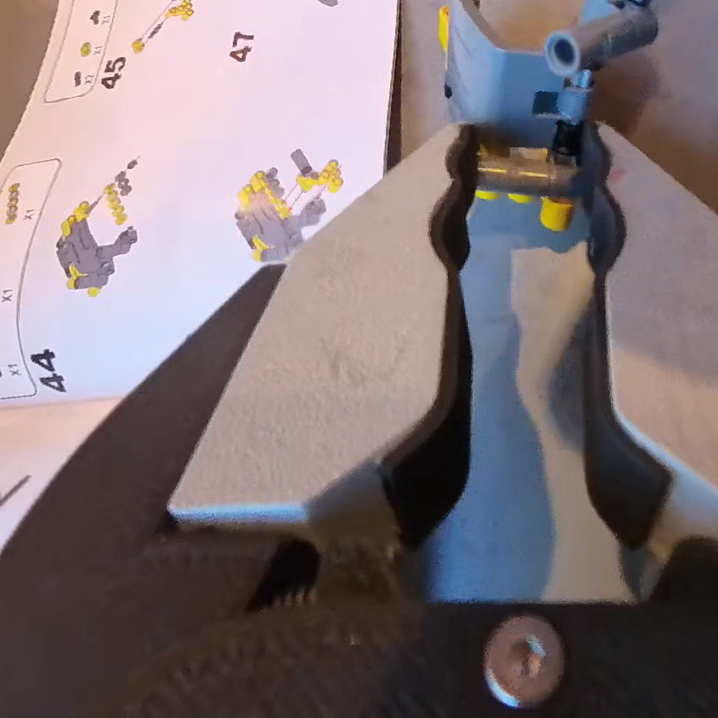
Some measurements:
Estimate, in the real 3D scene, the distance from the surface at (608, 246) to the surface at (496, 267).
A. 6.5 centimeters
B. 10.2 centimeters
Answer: A.
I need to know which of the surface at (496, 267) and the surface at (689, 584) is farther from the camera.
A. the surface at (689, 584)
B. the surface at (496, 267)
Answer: B.
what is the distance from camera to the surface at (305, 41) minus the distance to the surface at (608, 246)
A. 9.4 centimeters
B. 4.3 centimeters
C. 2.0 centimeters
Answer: A.
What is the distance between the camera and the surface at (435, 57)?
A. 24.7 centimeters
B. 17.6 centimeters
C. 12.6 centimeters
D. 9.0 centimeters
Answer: B.
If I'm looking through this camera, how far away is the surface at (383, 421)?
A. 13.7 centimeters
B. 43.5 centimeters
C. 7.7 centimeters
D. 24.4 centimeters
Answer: C.
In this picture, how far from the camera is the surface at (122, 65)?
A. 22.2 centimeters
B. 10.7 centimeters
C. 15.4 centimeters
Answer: A.
